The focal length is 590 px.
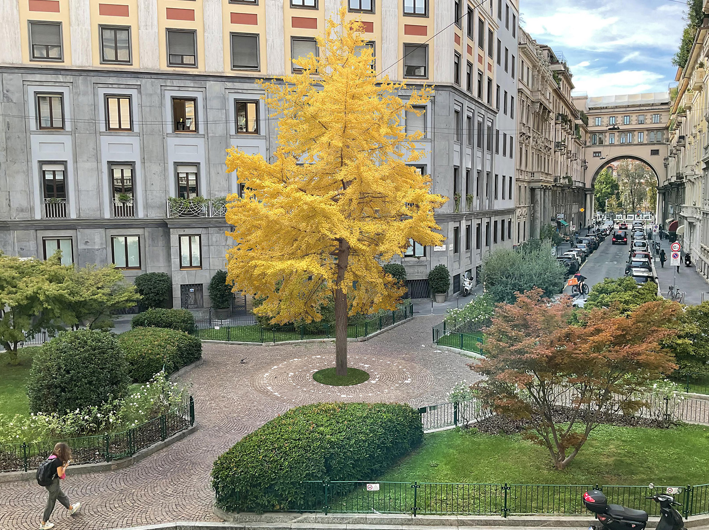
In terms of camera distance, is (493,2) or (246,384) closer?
(246,384)

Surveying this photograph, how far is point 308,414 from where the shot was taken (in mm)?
13308

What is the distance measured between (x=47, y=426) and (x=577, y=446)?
1209cm

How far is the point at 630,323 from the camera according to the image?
38.5 feet

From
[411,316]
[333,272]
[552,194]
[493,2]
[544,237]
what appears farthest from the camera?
[552,194]

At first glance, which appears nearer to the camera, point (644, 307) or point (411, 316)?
point (644, 307)

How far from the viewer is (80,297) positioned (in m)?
21.4

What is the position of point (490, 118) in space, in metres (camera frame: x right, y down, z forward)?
(10.98, -11.77, 47.34)

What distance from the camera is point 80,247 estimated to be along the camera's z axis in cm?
3268

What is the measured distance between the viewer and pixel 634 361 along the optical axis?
1130cm

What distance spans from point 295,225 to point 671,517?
12087 mm

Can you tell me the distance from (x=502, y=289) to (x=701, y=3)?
42.3m

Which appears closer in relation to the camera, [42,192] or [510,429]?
[510,429]

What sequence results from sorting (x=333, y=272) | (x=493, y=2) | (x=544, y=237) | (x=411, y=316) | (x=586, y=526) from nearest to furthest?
(x=586, y=526)
(x=333, y=272)
(x=411, y=316)
(x=493, y=2)
(x=544, y=237)

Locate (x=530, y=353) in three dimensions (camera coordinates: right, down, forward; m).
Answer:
(3.48, 1.74, 11.51)

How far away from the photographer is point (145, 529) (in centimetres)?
1091

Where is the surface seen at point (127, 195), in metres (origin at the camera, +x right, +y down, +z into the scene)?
(-12.65, -3.90, 32.97)

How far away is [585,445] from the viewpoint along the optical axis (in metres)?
14.2

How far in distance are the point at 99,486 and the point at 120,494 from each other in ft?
2.36

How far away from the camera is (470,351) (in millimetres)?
24111

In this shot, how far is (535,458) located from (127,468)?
945 cm

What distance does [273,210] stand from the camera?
1752cm

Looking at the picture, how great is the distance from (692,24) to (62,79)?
2282 inches
